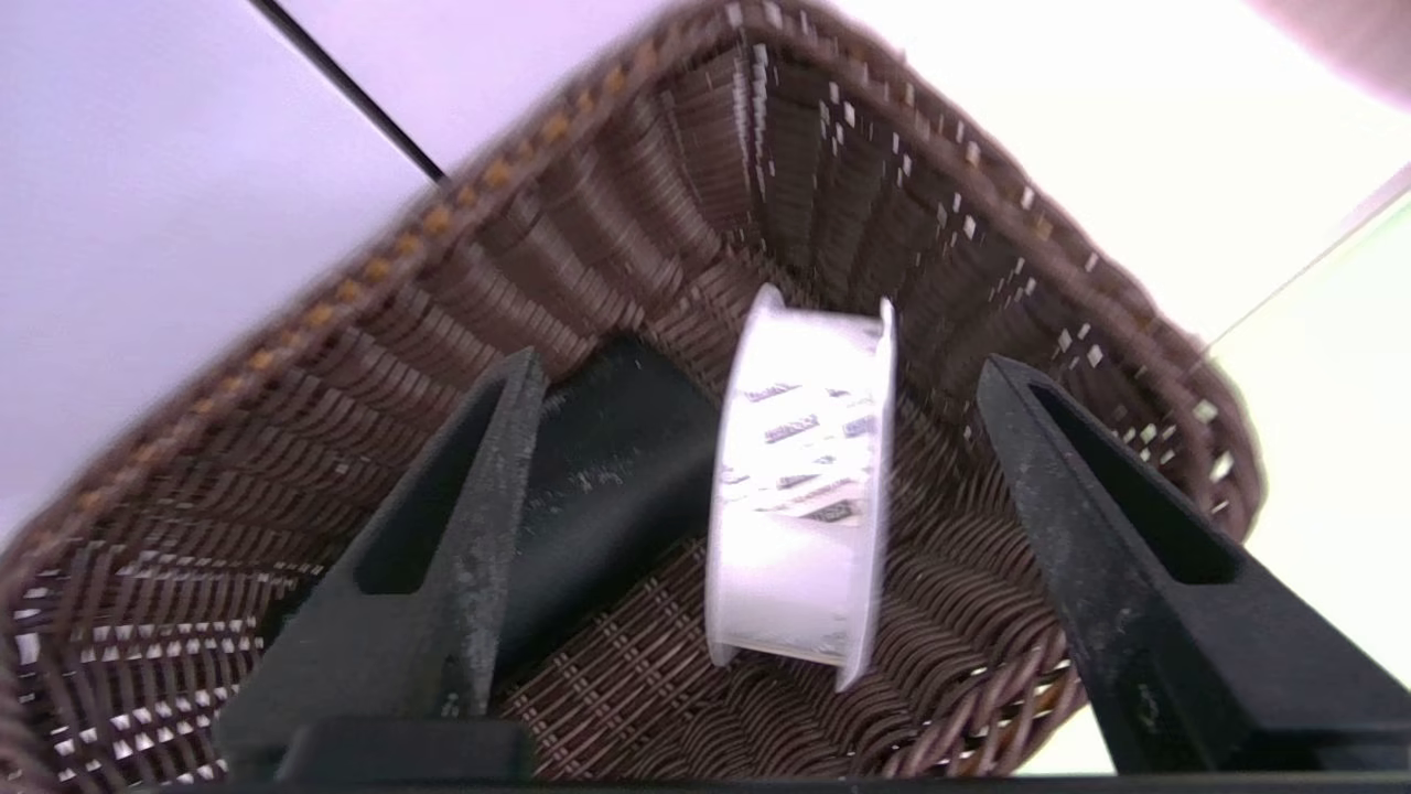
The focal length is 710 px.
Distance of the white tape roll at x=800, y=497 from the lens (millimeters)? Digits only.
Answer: 162
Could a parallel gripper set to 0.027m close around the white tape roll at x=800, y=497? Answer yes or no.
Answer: No.
